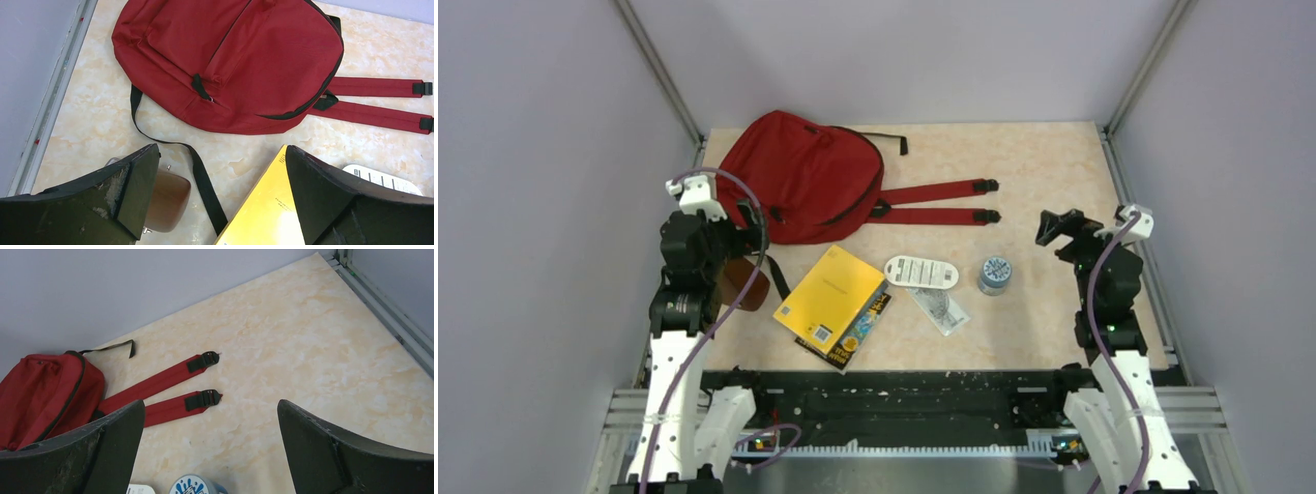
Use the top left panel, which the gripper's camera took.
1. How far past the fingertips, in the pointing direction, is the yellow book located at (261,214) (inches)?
approximately 1.0 in
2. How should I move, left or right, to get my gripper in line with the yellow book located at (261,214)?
right
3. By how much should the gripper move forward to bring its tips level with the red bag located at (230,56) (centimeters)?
approximately 29.4 cm
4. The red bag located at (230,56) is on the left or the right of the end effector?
right
